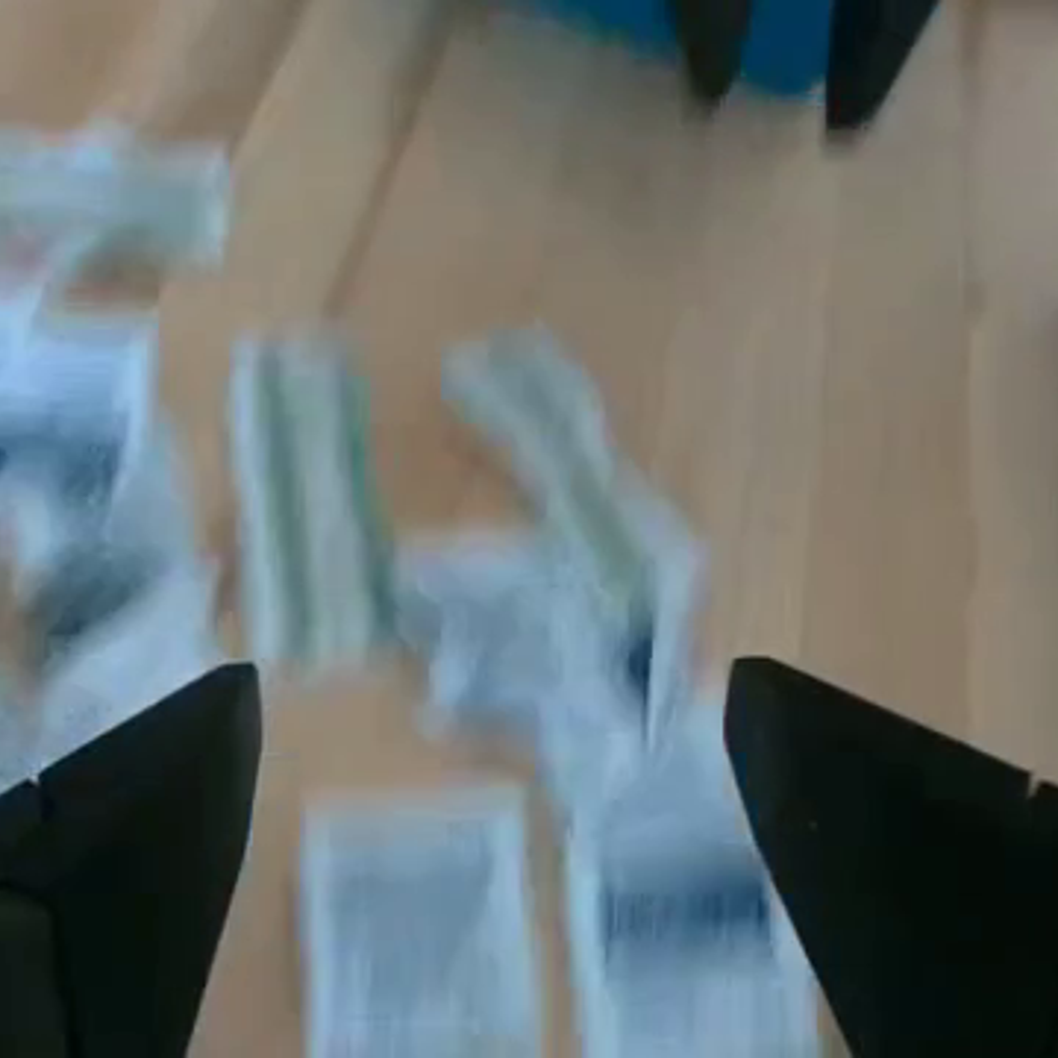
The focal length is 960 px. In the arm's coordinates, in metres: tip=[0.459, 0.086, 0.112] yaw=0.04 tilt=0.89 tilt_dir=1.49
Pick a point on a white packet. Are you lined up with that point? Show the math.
White packet: at (415, 894)
Going straight down, the gripper lands at: (375, 870)
Error right in the picture ≈ 0.009 m
Error up in the picture ≈ -0.004 m
Picture right, in the arm's axes = (cos(yaw), sin(yaw)) = (cos(0.04), sin(0.04)) = (0.999, 0.040)
Picture up, in the arm's axes = (-sin(yaw), cos(yaw)) = (-0.040, 0.999)
Move = error right · picture right + error up · picture up = 0.009 · (0.999, 0.040) + (-0.004) · (-0.040, 0.999) = (0.009, -0.004) m
Goal = tip + move = (0.459, 0.086) + (0.009, -0.004) = (0.468, 0.082) m
Length of the move = √(0.009² + (-0.004)²) = 0.010 m
Lined up (within 0.02 m)? 0.010 < 0.02, so yes
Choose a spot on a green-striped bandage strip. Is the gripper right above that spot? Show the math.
Green-striped bandage strip: at (318, 583)
Going straight down, the gripper lands at: (375, 870)
Error right in the picture ≈ -0.014 m
Error up in the picture ≈ 0.065 m
Picture right, in the arm's axes = (cos(yaw), sin(yaw)) = (cos(0.04), sin(0.04)) = (0.999, 0.040)
Picture up, in the arm's axes = (-sin(yaw), cos(yaw)) = (-0.040, 0.999)
Move = error right · picture right + error up · picture up = -0.014 · (0.999, 0.040) + 0.065 · (-0.040, 0.999) = (-0.017, 0.064) m
Goal = tip + move = (0.459, 0.086) + (-0.017, 0.064) = (0.442, 0.150) m
Length of the move = √((-0.017)² + 0.064²) = 0.066 m
Lined up (within 0.02 m)? 0.066 ≥ 0.02, so no
